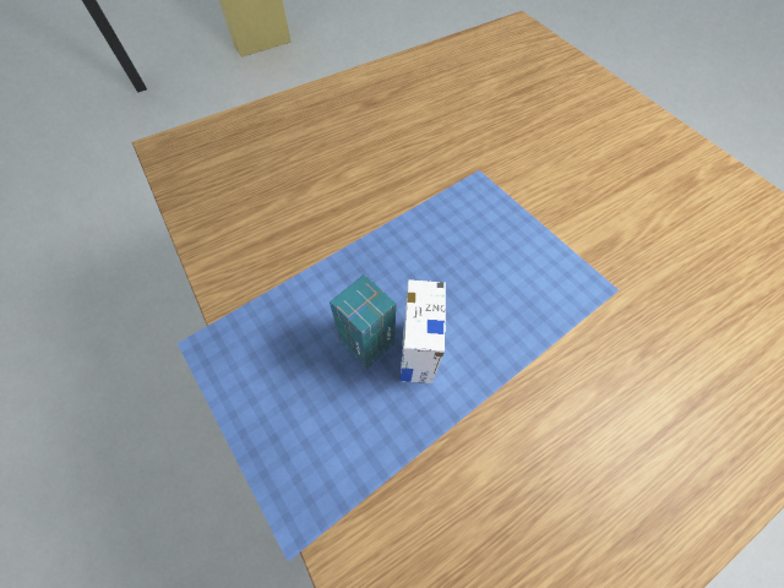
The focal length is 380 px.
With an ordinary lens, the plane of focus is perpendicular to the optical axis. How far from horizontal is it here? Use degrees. 29°
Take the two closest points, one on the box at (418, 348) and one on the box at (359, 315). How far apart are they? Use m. 0.010 m
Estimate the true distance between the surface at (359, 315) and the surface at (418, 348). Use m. 0.067 m
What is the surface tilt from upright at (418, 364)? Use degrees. 0°
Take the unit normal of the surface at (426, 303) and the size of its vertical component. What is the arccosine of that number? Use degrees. 0°
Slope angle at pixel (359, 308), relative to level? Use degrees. 0°
